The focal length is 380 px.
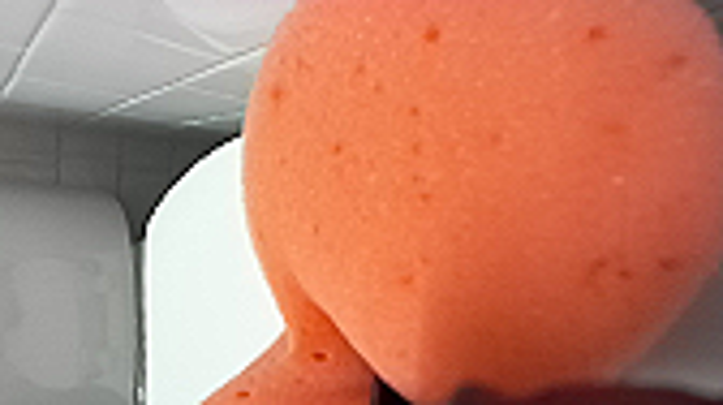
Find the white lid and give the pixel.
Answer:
[204, 286]

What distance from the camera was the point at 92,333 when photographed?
0.421 meters

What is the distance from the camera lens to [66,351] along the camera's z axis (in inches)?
16.04

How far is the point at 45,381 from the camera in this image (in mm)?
400

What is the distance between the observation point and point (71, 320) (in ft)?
1.353

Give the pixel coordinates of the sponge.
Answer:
(484, 196)

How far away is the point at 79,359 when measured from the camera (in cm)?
41.3
